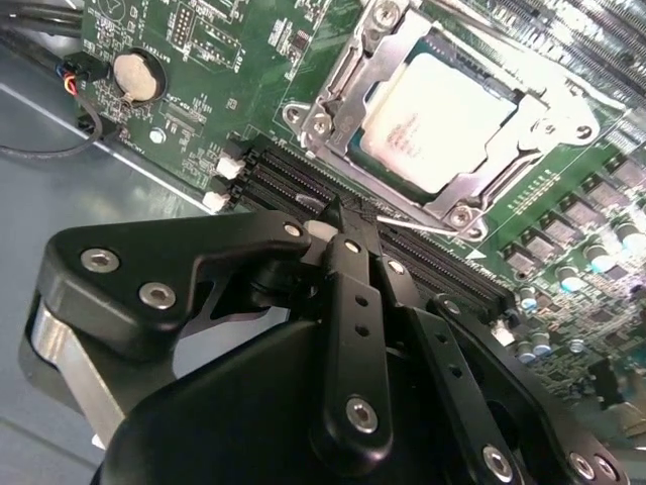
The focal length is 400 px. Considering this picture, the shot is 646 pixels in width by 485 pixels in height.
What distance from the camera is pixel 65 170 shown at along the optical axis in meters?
0.177

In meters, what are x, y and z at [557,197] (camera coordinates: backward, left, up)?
(-0.159, -0.094, 0.017)

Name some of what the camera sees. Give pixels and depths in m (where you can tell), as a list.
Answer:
- motherboard (232, 61): 0.160 m
- coin battery (136, 76): 0.168 m
- thin lever wire (420, 225)
- cpu cover (343, 76): 0.147 m

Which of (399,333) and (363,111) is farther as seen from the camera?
(363,111)

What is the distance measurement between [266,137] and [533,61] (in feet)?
0.341

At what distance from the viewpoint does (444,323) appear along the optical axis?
10.1 cm

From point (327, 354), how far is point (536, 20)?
125 mm

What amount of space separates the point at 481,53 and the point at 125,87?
144 millimetres

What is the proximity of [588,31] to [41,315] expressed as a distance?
0.164 metres

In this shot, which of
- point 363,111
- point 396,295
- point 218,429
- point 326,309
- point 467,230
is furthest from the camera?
point 467,230

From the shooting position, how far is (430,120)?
0.146 m

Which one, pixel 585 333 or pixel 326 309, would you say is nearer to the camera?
pixel 326 309

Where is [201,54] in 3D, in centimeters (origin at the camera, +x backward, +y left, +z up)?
(-16.2, 4.9, 7.6)

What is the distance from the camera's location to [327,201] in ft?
0.607

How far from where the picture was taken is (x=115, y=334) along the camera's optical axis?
66mm

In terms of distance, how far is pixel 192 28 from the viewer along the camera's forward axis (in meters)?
0.157

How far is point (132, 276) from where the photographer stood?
0.071 m

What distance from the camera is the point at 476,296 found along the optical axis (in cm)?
19.4
